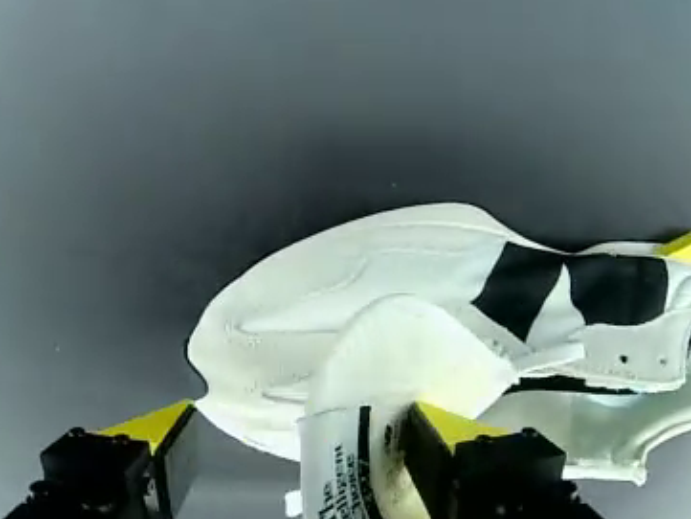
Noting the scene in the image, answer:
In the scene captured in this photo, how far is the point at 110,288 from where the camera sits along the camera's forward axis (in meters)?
0.18

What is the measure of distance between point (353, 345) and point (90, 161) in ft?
0.53

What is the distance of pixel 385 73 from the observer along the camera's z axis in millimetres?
172

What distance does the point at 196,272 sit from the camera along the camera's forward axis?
18.6cm

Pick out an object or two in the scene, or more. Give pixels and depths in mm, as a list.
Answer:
- raised tongue [368, 416]: 104 mm

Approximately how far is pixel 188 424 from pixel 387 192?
0.431 ft

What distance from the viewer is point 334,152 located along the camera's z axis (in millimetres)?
179

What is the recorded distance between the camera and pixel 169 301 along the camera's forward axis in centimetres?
18.8

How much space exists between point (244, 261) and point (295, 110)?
0.07 meters

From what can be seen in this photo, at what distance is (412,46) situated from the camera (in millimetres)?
170

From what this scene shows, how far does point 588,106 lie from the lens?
0.18 m

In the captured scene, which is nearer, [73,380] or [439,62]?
[439,62]

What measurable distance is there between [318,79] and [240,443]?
19.7cm

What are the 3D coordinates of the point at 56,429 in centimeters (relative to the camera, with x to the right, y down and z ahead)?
(-19.0, 11.7, 20.3)

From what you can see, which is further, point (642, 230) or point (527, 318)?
point (642, 230)

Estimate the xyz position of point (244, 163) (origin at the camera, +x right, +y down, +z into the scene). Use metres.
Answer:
(-0.046, -0.044, 0.177)

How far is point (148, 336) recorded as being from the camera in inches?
7.54
